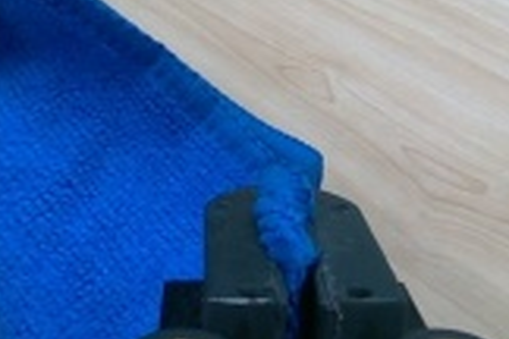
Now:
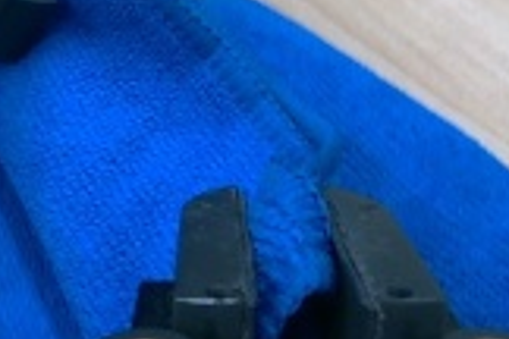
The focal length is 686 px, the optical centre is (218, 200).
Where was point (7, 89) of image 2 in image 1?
moved
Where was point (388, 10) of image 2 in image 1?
hidden
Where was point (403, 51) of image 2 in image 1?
out of view
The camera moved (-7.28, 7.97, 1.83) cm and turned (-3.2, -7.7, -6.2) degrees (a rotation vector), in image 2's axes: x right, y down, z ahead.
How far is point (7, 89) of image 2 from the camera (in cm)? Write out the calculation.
In image 1: it moved, so can't triangulate
Depth ~ 14.3 cm
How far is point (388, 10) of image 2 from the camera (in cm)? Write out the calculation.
In image 1: hidden, so can't triangulate
Depth ~ 22.6 cm
